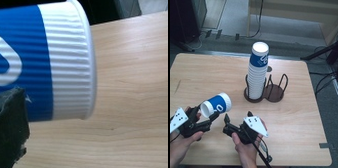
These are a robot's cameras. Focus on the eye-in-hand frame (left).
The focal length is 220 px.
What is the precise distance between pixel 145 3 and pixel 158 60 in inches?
94.55

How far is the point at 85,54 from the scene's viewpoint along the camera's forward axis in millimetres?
118

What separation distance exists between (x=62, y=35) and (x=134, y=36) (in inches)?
14.12

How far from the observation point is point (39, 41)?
11.5 centimetres

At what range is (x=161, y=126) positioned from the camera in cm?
24.5

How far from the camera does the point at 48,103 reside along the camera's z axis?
0.402 feet

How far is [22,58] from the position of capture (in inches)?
4.46

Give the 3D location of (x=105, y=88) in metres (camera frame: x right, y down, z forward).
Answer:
(0.035, 0.007, 0.347)

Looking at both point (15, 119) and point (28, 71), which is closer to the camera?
point (15, 119)

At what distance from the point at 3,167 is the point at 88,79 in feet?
0.202

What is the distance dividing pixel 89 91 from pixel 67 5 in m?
0.051

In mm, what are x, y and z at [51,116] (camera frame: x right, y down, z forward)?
(-18, 19, 131)

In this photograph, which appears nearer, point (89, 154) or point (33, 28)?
point (33, 28)

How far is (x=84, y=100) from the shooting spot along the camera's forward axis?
127 millimetres

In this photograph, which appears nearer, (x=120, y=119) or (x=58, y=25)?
(x=58, y=25)

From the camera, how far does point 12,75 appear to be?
11.3cm

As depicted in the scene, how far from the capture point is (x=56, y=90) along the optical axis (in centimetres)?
12.0

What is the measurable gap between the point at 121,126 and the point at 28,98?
0.575ft

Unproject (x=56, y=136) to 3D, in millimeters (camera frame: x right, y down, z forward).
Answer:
(-35, 71, 306)

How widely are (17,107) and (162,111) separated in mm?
214

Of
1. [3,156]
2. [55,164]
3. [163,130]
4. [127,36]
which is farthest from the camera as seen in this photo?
[127,36]

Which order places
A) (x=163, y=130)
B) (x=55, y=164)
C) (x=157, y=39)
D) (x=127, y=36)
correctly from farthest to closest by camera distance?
1. (x=127, y=36)
2. (x=157, y=39)
3. (x=55, y=164)
4. (x=163, y=130)

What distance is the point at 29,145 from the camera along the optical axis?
317mm
